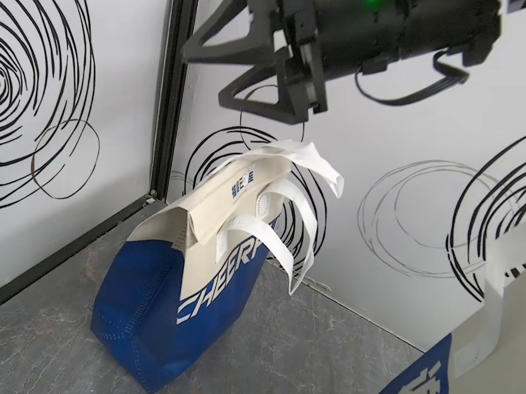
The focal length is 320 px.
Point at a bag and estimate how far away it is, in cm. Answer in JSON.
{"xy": [197, 261], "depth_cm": 25.1}
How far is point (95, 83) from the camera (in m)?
0.464
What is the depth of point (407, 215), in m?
0.515
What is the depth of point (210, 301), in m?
0.306
